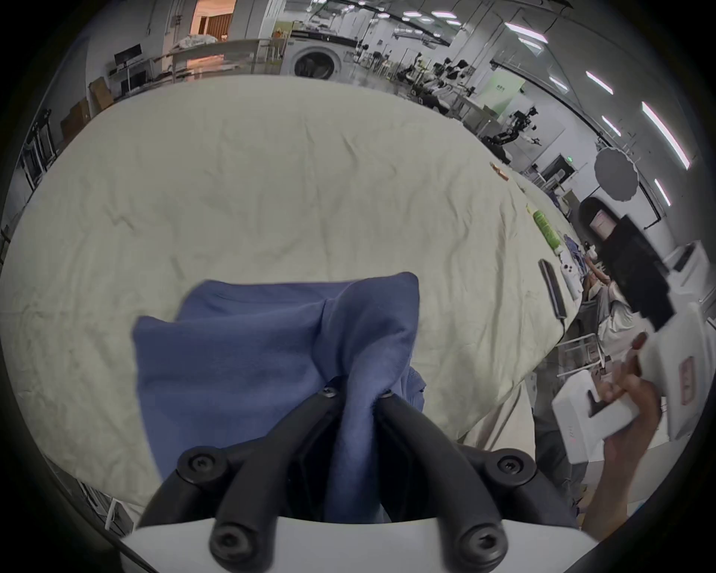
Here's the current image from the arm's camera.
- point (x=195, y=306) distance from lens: 148 mm.
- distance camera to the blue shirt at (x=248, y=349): 119 mm.
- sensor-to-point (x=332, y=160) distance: 296 mm.
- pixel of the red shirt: Not visible.
